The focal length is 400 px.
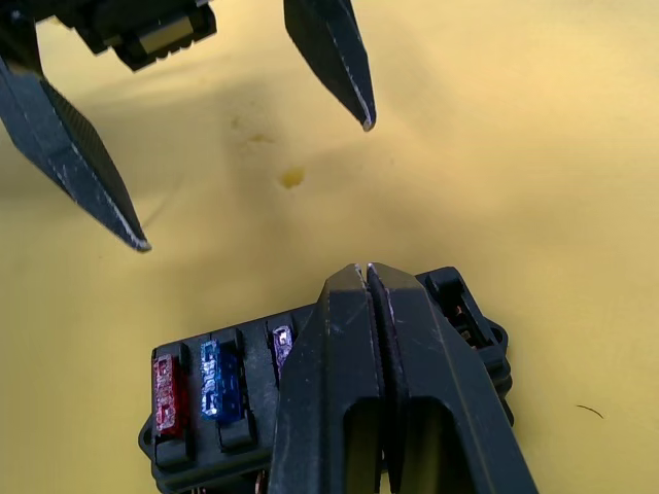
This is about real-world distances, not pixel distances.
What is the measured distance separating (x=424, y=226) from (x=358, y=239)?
2.6 cm

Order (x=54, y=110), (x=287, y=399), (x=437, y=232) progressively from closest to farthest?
(x=287, y=399) → (x=54, y=110) → (x=437, y=232)

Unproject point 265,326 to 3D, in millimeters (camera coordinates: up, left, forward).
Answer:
(-23, 18, 116)

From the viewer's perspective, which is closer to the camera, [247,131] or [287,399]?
[287,399]

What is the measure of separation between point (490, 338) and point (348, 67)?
0.288ft

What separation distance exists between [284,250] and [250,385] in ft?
0.196

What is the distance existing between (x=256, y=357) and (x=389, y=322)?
2.11 inches

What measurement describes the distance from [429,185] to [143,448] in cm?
13.5

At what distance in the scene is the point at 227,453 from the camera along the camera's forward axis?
97 mm

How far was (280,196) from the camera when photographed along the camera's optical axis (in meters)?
0.171

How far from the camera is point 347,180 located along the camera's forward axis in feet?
0.571

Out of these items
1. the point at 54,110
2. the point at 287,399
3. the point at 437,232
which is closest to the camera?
the point at 287,399

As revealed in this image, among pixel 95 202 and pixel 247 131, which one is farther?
pixel 247 131

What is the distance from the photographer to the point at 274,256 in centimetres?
15.3

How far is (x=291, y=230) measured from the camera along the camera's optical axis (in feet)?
0.527

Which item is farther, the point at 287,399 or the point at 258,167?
the point at 258,167

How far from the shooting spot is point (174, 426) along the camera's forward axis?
99 mm

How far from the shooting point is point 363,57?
0.123 m

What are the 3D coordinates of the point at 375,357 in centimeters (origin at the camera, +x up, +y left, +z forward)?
(-1.8, -0.7, 6.4)

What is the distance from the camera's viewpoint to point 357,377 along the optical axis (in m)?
0.060

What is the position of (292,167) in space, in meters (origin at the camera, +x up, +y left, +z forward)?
(0.035, 0.016, 0.180)

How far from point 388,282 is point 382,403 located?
0.026 metres

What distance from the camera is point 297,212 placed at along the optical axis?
16.6cm
